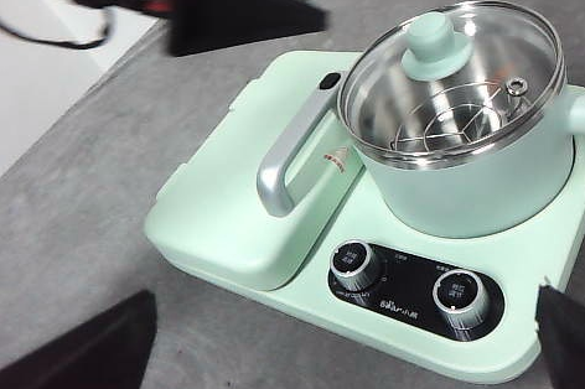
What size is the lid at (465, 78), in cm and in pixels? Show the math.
Actual size ≈ 15.2 cm
Edge pixels: (346, 125), (559, 43)
Apparent size = √((559 − 346)² + (125 − 43)²) = 228 px
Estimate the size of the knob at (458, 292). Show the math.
Actual size ≈ 3.8 cm
Edge pixels: (448, 271), (475, 326)
Apparent size = √((475 − 448)² + (326 − 271)²) = 61 px
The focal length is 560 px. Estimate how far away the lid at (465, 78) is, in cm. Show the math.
Depth = focal length × actual size ÷ apparent size = 560 × 15.2 ÷ 228 = 37.3 cm
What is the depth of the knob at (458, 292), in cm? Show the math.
Depth = focal length × actual size ÷ apparent size = 560 × 3.8 ÷ 61 = 34.9 cm
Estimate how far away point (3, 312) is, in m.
0.639
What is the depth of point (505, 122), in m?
0.341
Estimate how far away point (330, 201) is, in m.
0.460
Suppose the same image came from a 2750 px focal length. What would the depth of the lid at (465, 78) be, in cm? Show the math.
Depth = focal length × actual size ÷ apparent size = 2750 × 15.2 ÷ 228 = 183.3 cm
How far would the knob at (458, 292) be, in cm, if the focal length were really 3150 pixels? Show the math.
Depth = focal length × actual size ÷ apparent size = 3150 × 3.8 ÷ 61 = 196.2 cm
